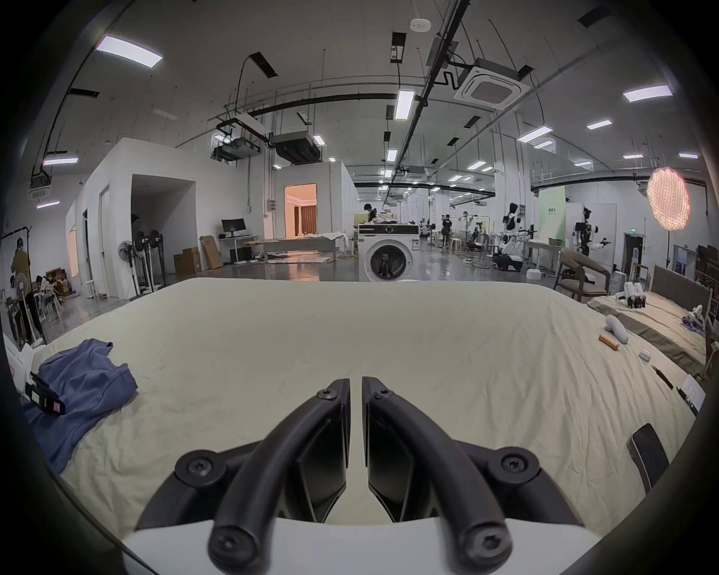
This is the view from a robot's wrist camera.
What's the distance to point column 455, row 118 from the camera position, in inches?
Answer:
227.2 inches
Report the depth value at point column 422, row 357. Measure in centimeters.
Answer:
36.9 centimeters
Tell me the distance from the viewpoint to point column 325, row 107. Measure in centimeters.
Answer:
553.7 centimeters
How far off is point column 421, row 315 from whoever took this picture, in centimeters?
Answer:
55.7 centimeters
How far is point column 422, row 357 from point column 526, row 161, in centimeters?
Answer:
831.9 centimeters
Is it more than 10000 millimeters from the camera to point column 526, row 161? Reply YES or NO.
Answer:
NO
